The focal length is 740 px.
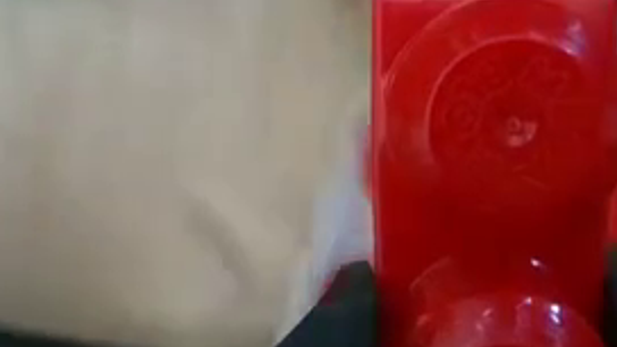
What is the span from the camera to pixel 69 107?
25.3 centimetres

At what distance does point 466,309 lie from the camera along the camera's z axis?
0.253 feet

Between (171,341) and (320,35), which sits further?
(171,341)

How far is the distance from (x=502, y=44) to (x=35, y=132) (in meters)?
0.213

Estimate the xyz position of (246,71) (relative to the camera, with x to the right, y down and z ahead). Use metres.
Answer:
(-0.021, -0.034, 0.250)

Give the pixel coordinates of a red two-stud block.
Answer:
(504, 193)

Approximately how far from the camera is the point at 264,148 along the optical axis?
258 millimetres

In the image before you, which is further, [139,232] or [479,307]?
[139,232]

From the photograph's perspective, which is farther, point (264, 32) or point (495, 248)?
point (264, 32)

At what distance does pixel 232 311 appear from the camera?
0.906ft

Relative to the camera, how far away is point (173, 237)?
0.267 metres

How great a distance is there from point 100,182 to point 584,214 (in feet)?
0.682

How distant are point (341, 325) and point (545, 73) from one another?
0.114 ft

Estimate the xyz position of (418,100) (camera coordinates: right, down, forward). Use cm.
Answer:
(1.2, -0.8, 7.7)

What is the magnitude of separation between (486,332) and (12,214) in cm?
22.5

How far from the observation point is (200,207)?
26.4 centimetres

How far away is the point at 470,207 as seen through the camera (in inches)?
3.04

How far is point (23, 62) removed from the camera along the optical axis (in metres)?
0.248
